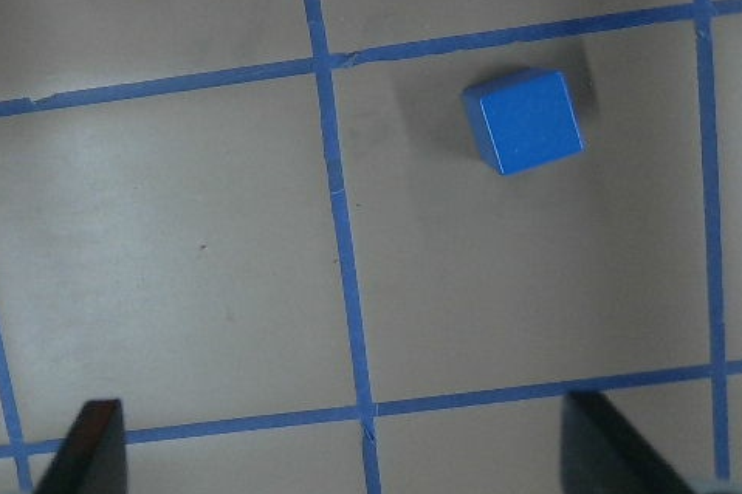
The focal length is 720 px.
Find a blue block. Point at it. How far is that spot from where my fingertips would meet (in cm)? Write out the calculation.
Where the fingertips would meet: pixel (339, 416), depth ≈ 16.0 cm
Blue block: pixel (521, 113), depth ≈ 40.9 cm
Forward = object depth − fingertip depth = 40.9 − 16.0 = 24.9 cm
Right of the fingertips ≈ 12.0 cm
Down from the fingertips ≈ -7.9 cm
Distance = √(forward² + right² + down²) = √(24.9² + 12.0² + (-7.9)²) = 28.7 cm
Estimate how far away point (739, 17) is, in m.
0.445
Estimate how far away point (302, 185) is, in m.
0.470
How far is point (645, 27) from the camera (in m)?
0.448
